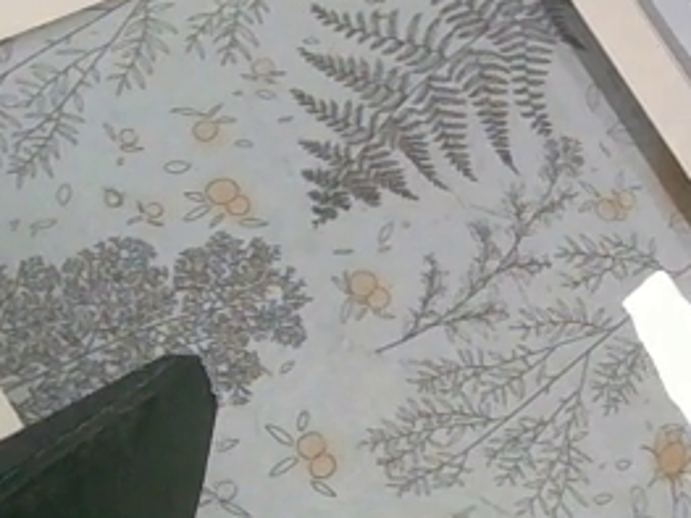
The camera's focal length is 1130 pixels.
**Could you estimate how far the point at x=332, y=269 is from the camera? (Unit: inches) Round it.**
That's 16 inches.

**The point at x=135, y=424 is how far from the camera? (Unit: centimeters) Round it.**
About 13 centimeters.

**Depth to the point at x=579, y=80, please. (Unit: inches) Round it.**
Somewhere near 18 inches.

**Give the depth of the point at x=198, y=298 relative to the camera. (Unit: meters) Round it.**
0.41 meters or so.

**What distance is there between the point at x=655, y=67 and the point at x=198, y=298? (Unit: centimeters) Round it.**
~21 centimeters

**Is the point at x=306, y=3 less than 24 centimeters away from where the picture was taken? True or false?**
False

